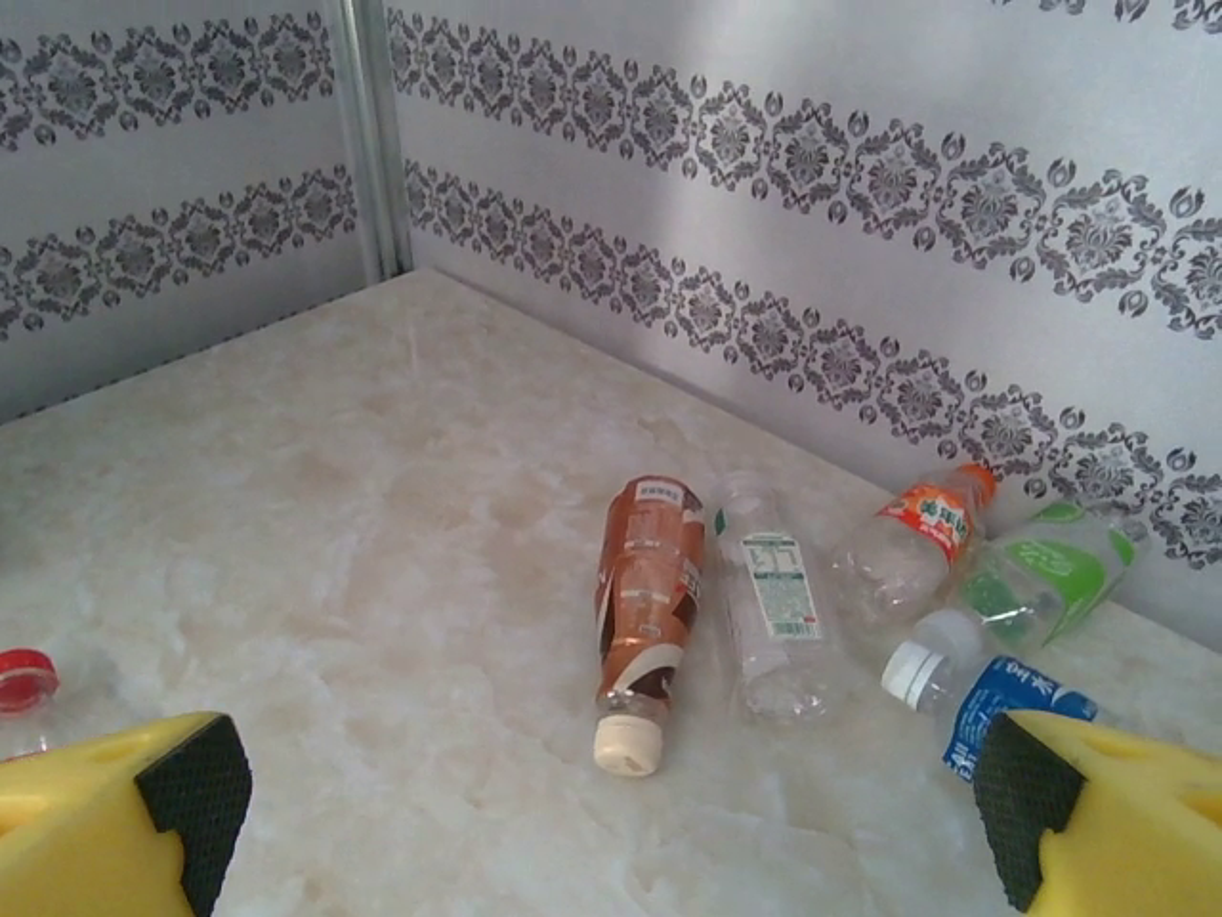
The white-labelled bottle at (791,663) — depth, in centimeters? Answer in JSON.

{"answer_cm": 35.9}

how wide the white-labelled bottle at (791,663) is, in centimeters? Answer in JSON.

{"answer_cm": 5.5}

